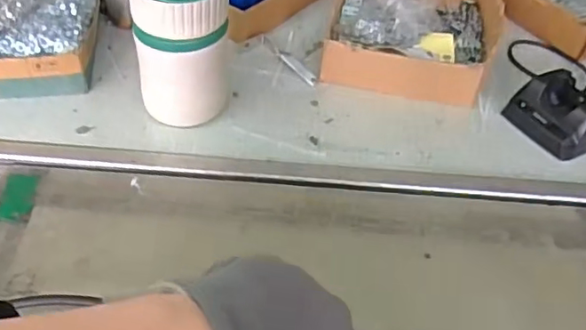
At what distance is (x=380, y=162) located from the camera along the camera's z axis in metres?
0.592

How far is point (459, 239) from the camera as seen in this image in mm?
522

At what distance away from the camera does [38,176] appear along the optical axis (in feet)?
1.766

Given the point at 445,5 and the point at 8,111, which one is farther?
the point at 445,5

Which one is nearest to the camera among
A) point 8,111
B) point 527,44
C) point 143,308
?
point 143,308

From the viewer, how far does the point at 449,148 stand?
0.616m

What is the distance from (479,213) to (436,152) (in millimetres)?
88

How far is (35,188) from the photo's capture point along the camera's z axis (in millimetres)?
527

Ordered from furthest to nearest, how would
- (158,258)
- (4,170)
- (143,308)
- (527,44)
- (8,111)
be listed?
1. (527,44)
2. (8,111)
3. (4,170)
4. (158,258)
5. (143,308)

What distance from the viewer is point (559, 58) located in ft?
2.370

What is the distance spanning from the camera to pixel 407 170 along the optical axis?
1.928ft

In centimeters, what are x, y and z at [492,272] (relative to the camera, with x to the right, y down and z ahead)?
(16.4, 9.0, 50.5)

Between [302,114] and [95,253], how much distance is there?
0.269 m

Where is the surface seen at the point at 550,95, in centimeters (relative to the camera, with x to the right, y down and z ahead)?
(26.4, -7.2, 63.3)

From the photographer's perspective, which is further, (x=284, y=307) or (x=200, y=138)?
(x=200, y=138)

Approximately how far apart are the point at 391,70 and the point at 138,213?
315mm

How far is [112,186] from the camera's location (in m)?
0.538

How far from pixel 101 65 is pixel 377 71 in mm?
327

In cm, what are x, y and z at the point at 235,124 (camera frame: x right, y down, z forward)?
(-6.3, -4.3, 60.8)

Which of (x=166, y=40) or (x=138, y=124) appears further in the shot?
(x=138, y=124)

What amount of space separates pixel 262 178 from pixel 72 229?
188mm

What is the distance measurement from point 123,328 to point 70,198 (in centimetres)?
32.9

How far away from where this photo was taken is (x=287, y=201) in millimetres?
540
